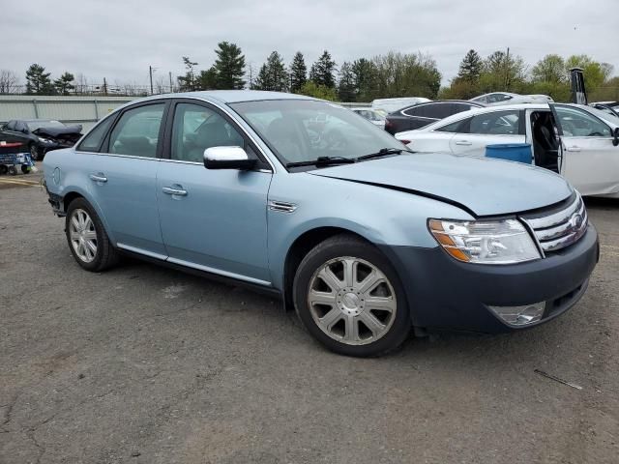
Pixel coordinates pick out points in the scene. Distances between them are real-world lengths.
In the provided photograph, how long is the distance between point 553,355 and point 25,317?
3605 millimetres

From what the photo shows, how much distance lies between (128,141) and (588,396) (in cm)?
377

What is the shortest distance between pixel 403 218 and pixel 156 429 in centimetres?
159

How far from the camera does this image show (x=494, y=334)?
9.15ft

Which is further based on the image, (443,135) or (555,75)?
(555,75)

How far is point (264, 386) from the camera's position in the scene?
2898 millimetres

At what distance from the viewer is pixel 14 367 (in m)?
3.19

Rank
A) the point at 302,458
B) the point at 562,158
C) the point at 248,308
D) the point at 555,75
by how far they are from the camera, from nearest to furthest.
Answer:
the point at 302,458 → the point at 248,308 → the point at 562,158 → the point at 555,75

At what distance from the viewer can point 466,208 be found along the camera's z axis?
2.74 meters

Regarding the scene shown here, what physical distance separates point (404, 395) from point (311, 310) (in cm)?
75

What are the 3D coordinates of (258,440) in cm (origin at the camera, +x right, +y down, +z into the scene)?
(-23, 94, 244)

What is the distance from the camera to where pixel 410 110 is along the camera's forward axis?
1237cm

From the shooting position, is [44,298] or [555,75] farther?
[555,75]

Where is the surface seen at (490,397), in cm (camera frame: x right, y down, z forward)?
(92, 84, 272)

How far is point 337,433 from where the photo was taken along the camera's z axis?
8.09ft

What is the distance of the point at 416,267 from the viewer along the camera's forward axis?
109 inches

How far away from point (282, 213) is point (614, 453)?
2046 mm

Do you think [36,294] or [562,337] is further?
[36,294]

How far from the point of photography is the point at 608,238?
5766 mm

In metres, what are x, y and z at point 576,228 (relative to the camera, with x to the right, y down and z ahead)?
(1.54, -0.02, 3.10)

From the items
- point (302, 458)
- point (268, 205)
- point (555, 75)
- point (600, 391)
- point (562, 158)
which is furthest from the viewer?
point (555, 75)

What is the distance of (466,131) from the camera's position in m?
7.89

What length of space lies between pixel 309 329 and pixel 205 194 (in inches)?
46.2
